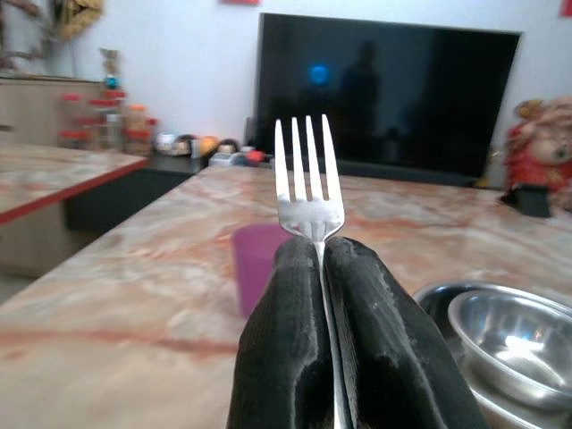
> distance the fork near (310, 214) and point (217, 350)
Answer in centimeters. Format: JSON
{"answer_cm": 23}
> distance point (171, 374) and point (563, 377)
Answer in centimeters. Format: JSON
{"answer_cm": 30}
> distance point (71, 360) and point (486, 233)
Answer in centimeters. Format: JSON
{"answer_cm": 62}
